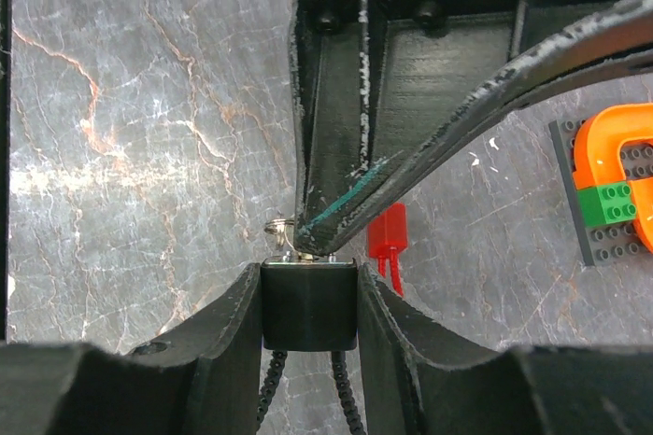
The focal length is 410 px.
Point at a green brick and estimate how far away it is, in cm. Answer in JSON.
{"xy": [605, 200], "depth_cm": 31.7}
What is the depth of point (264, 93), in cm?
29.4
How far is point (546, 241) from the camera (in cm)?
33.1
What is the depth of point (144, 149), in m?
0.268
